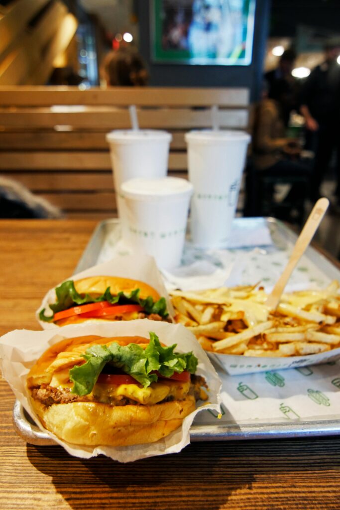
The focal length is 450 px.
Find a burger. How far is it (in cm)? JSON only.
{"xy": [114, 389], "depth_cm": 28.7}
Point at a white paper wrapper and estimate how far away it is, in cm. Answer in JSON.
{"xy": [115, 270], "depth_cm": 43.1}
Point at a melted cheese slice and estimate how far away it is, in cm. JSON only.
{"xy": [126, 389], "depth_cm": 28.4}
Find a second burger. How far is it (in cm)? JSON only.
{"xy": [104, 301], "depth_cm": 38.3}
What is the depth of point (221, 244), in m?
0.617
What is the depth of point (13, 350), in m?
0.313
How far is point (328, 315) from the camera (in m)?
0.378
